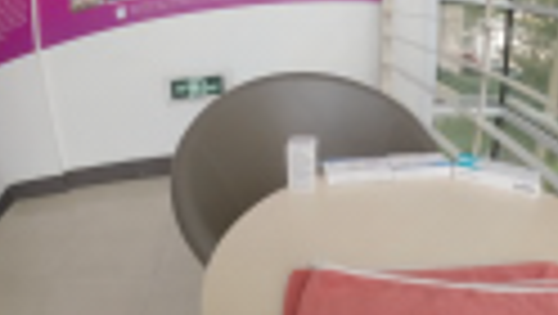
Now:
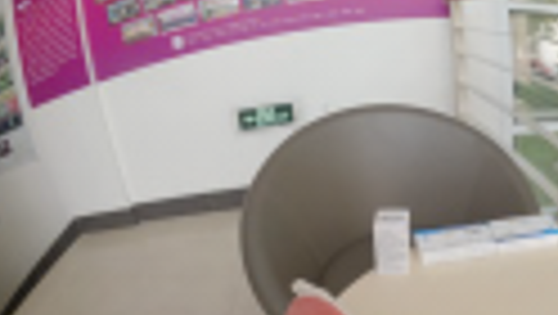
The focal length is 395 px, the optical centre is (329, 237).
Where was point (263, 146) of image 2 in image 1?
[191, 110]
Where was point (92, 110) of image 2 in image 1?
[34, 76]
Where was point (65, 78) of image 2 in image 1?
[11, 45]
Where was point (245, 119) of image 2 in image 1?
[177, 88]
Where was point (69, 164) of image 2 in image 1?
[8, 130]
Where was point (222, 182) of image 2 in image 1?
[150, 150]
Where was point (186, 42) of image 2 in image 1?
[129, 13]
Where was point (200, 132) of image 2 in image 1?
[133, 100]
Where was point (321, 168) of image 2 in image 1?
[246, 126]
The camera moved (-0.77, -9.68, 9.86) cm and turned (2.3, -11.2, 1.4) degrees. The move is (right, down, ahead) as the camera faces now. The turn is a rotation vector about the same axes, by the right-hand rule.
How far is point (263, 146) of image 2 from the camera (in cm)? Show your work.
Same point in image 1: (191, 110)
Lens distortion: too large to triangulate
Depth by eye ≈ 238.2 cm
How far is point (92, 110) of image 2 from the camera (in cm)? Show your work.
Same point in image 1: (34, 76)
Lens distortion: too large to triangulate
Depth by eye ≈ 219.0 cm
